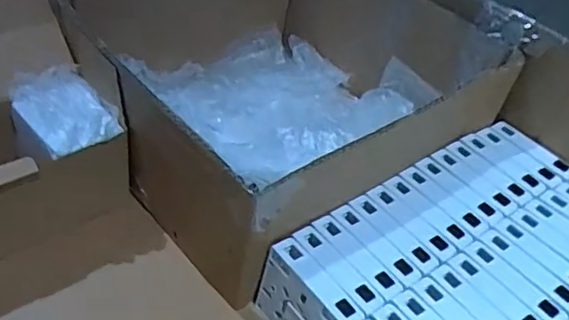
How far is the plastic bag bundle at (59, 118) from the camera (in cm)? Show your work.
Edges: (19, 141), (113, 107)
Real span ~ 8.8 cm
Span in the image = sqrt((113 - 19)**2 + (141 - 107)**2) = 100 px
Focal length ~ 560 px
Distance from the camera = focal length * real span / span in the image = 560 * 8.8 / 100 = 49.3 cm
